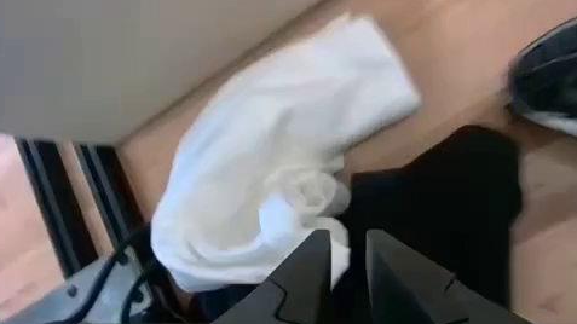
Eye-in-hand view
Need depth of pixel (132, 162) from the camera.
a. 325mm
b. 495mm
a.
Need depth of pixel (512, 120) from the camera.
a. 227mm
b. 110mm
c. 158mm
a.
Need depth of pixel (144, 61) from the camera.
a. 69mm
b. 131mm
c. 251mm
c.
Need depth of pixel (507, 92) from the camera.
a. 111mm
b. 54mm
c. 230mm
c.
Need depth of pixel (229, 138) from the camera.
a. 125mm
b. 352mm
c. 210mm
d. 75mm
c.
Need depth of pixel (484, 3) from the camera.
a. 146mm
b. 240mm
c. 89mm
b.
